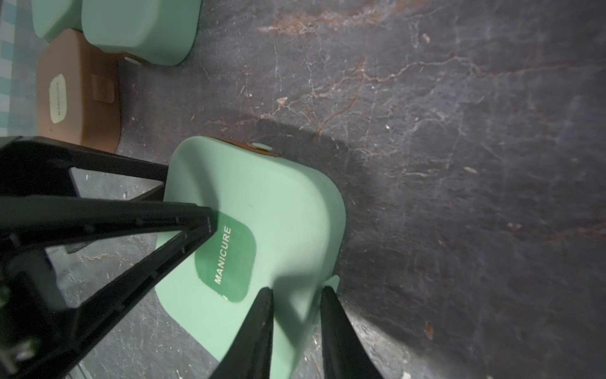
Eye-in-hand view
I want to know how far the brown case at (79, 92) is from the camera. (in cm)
It's roughly 18.4 cm from the lens.
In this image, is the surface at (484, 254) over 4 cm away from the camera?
yes
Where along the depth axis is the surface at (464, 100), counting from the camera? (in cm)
9.1 cm from the camera.
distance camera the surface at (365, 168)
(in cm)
It's 10.8 cm away.
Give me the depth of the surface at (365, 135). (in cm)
Roughly 10.8 cm from the viewpoint.
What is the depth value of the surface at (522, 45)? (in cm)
8.2 cm, roughly.
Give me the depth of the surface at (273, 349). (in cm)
Maybe 9.6 cm.
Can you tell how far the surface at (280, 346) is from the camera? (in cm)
Depth: 9.5 cm.
